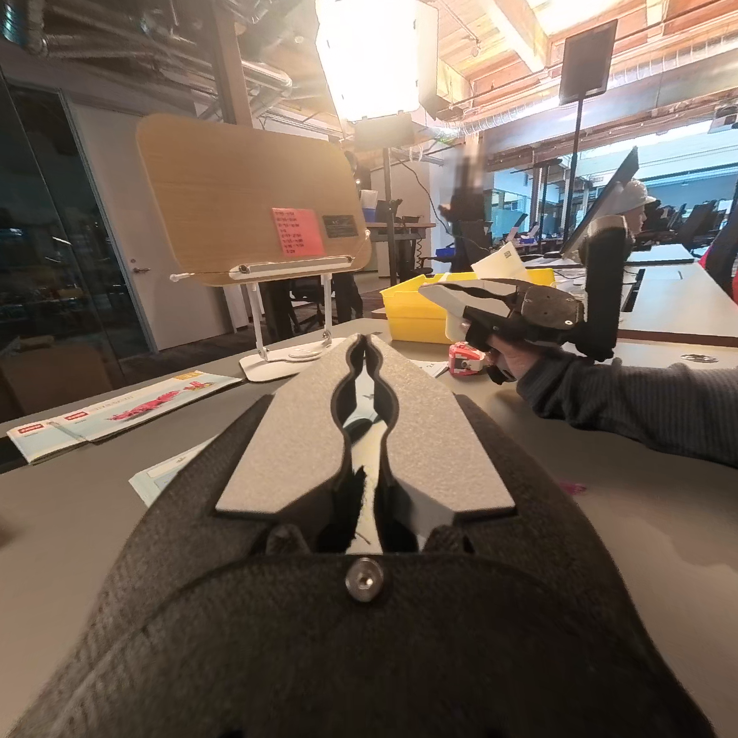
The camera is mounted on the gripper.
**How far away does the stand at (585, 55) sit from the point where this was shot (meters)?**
1.79 metres.

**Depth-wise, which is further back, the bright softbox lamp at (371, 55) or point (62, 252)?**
Point (62, 252).

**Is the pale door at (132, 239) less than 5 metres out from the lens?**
Yes.

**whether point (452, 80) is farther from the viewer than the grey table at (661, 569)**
Yes.

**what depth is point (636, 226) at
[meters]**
1.72 metres.

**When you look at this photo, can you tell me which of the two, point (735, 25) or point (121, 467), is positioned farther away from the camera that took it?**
Point (735, 25).

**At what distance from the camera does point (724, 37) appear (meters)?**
3.48 metres.

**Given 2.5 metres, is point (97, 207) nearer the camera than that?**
No.

